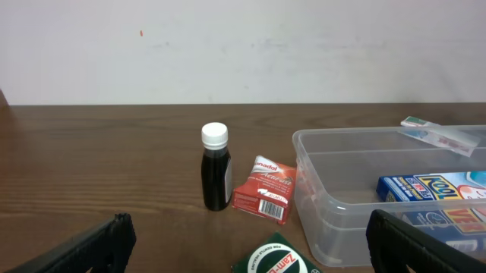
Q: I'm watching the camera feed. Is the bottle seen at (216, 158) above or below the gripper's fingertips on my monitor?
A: above
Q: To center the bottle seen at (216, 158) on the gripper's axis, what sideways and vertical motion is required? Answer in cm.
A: left: 3.1 centimeters and down: 7.5 centimeters
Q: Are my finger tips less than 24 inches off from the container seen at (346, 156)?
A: yes
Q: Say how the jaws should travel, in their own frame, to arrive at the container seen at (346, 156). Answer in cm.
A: right: 13.2 centimeters, down: 9.1 centimeters and forward: 20.4 centimeters
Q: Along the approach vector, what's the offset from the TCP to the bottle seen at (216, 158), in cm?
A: approx. 17.3 centimeters
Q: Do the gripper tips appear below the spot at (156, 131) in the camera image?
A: yes
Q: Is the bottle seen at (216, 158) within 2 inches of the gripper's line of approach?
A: no
